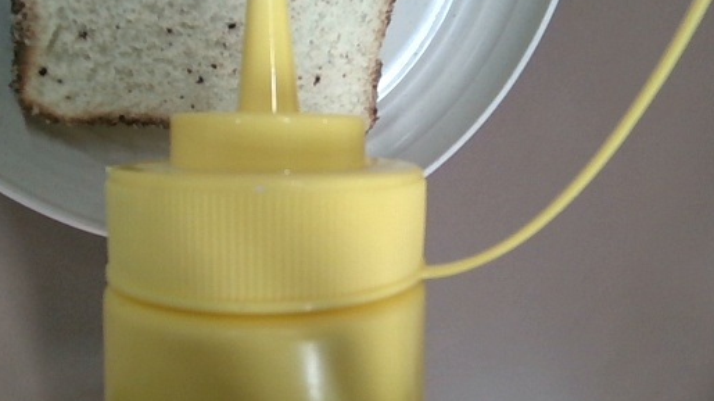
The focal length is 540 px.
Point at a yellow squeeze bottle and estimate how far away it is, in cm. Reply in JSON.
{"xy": [265, 317], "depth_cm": 7.8}
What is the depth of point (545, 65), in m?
0.221
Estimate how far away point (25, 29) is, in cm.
13.7
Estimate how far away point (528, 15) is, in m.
0.176
